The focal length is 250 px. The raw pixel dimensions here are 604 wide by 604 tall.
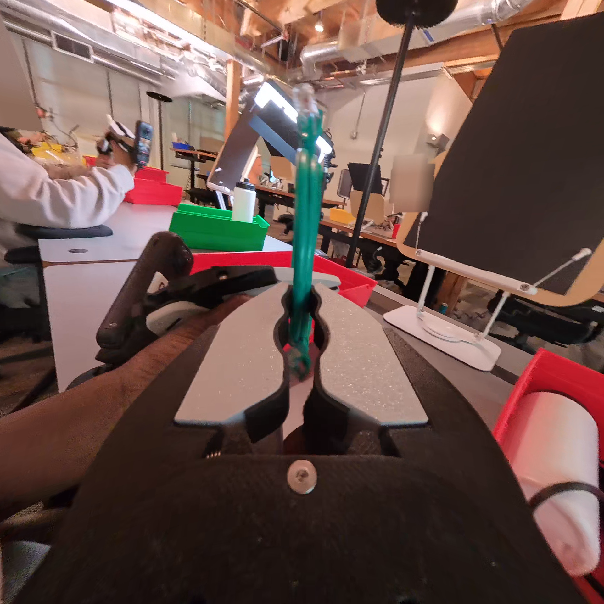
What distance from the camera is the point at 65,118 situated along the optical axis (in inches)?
192.50

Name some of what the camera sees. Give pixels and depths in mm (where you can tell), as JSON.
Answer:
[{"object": "red bin", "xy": [356, 282]}, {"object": "green bin", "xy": [215, 228], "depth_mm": 765}, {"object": "white roll", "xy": [555, 457], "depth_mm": 219}, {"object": "white stand", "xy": [441, 336], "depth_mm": 542}, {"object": "grey table", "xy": [457, 376], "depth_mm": 436}]

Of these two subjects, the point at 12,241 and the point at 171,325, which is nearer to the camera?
the point at 171,325

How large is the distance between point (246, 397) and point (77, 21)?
23.957 ft

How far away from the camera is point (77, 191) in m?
0.637

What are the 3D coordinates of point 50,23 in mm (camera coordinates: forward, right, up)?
(4166, -4129, 4579)

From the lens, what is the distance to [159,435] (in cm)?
6.0

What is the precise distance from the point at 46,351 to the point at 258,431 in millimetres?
1592

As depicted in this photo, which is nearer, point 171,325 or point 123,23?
point 171,325

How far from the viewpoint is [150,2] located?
3236 millimetres

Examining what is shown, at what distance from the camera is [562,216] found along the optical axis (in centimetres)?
40.7

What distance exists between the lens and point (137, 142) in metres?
0.721

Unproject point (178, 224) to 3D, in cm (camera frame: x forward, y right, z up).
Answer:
(72.9, -35.6, 22.3)

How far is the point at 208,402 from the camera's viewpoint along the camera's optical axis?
6.8 centimetres

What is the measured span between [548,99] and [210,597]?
70.8cm

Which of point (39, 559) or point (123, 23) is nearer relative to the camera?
point (39, 559)

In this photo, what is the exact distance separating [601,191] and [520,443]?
412mm

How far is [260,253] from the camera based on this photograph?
52.3 centimetres
